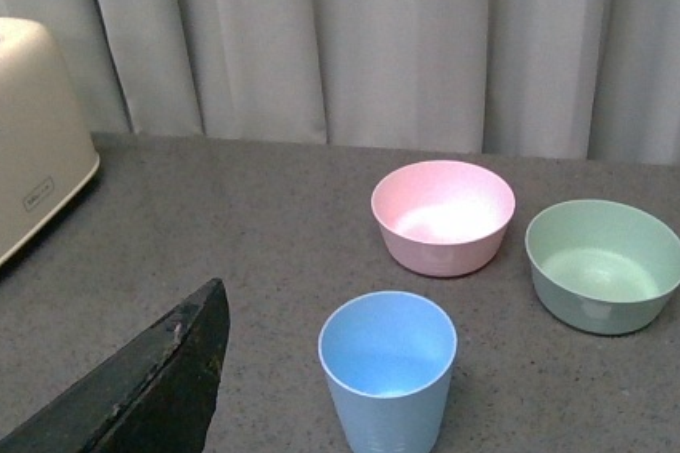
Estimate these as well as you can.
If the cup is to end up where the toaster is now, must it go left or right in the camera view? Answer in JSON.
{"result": "left"}
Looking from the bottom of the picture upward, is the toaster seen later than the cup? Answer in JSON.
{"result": "yes"}
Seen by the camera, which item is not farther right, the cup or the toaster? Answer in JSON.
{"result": "the toaster"}
